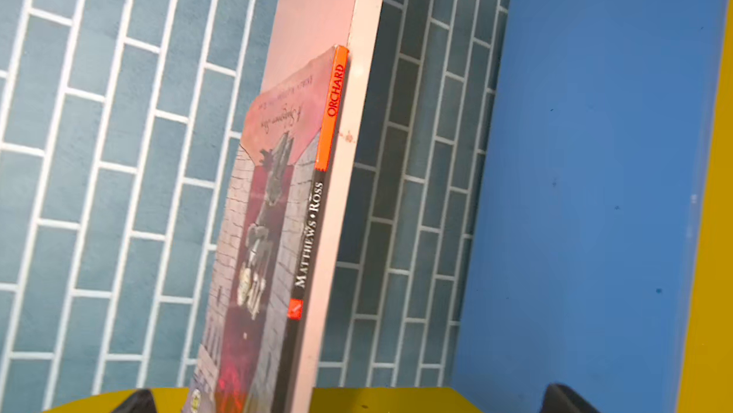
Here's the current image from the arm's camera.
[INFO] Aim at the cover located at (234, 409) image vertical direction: down
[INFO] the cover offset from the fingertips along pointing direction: 4.8 cm
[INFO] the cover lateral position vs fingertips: left 5.0 cm
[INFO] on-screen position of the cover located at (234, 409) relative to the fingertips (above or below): below
